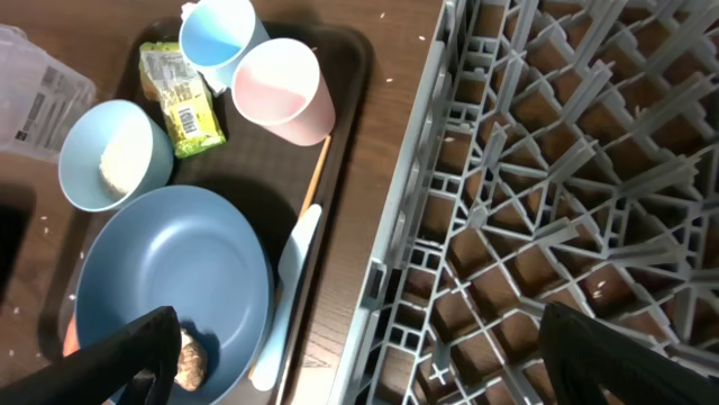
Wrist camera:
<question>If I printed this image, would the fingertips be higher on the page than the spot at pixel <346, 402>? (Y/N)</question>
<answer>Y.</answer>
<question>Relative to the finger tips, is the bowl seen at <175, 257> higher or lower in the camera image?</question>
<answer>The bowl seen at <175, 257> is higher in the camera image.</answer>
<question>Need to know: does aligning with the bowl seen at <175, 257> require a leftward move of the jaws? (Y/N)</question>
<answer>Y</answer>
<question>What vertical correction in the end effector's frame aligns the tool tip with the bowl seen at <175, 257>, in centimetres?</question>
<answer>Shift 14 centimetres down.</answer>
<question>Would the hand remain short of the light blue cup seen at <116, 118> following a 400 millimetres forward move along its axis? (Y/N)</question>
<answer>N</answer>
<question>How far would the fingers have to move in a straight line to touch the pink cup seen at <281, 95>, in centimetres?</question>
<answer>28 centimetres away.</answer>
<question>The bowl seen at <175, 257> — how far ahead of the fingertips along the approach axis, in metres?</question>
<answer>0.24 metres forward.</answer>
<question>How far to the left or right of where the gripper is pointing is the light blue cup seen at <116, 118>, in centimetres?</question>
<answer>From here, 26 centimetres left.</answer>
